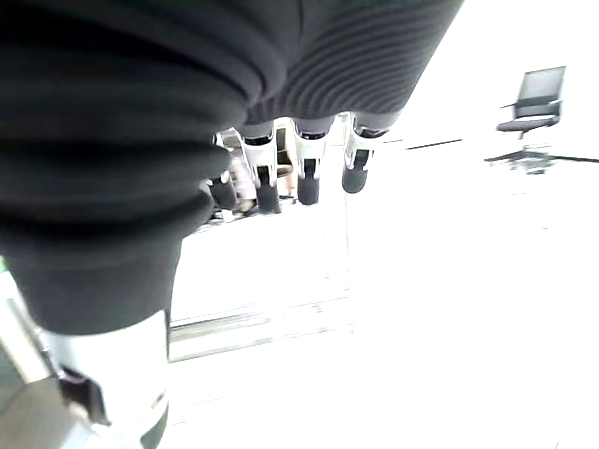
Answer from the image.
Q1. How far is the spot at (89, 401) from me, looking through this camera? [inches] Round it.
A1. Roughly 3in

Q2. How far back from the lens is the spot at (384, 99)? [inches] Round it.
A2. Roughly 4in

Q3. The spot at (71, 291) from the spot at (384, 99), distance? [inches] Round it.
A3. Roughly 4in

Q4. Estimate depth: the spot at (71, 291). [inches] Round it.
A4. Roughly 3in

